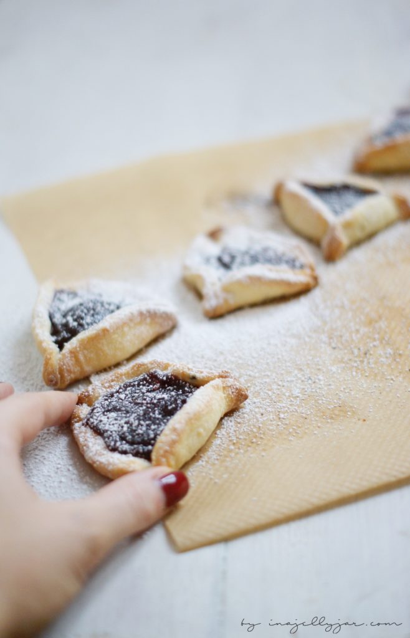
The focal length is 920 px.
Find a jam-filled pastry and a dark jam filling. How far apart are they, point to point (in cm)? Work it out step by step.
Jam-filled pastry: at (151, 415), depth ≈ 34.7 cm
Dark jam filling: at (138, 411), depth ≈ 35.0 cm
Gap across the image ≈ 0.5 cm
Depth gap = 35.0 - 34.7 = 0.3 cm
Distance = √(gap across the image² + depth gap²) = √(0.5² + 0.3²) = 0.6 cm
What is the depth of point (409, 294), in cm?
41.8
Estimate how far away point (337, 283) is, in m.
0.429
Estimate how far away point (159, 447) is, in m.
0.335
